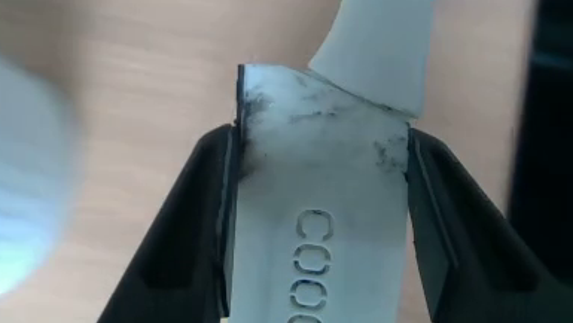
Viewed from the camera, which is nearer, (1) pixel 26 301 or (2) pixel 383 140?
(2) pixel 383 140

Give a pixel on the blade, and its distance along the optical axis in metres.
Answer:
(323,210), 0.134 metres

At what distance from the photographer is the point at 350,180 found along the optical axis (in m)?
0.134

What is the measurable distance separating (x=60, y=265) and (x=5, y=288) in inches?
1.36

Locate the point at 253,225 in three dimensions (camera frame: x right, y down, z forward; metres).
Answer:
(-0.009, 0.018, 0.134)

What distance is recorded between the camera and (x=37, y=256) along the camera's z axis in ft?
1.048

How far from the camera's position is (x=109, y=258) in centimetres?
32.7

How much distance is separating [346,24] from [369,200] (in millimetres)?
49

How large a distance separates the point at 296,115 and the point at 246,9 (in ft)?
0.860

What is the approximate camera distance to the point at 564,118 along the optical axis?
32.5cm

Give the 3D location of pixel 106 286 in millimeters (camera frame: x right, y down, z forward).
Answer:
(-119, 83, 322)

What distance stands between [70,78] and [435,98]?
0.271 m

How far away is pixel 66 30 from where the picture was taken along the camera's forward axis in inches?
15.02

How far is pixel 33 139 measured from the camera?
0.293 metres

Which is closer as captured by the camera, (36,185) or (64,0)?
(36,185)

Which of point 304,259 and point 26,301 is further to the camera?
point 26,301

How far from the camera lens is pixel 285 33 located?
36.4 centimetres

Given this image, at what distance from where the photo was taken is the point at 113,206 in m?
0.337
